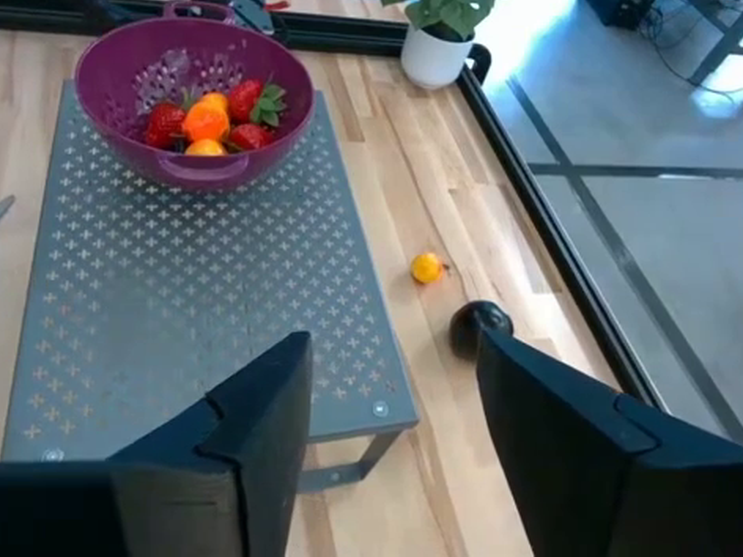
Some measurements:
The separation between the fingertips and the smooth round orange fruit seen at 214,98 measures 31.6 cm.
Straight-line range from the fingertips to the colander seen at 169,52: 35.6 cm.
